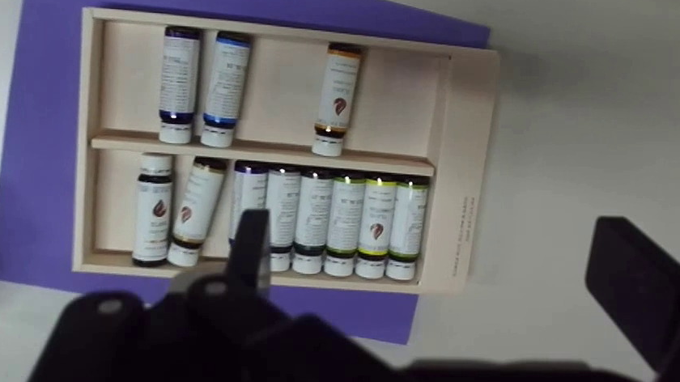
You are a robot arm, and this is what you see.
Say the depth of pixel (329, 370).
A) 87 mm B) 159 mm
A
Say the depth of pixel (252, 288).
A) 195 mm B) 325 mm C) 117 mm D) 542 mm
C
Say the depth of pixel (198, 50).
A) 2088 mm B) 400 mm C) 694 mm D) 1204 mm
B
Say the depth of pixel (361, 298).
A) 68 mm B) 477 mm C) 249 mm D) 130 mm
B
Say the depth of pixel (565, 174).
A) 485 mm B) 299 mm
A
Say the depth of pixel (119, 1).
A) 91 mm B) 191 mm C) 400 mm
C
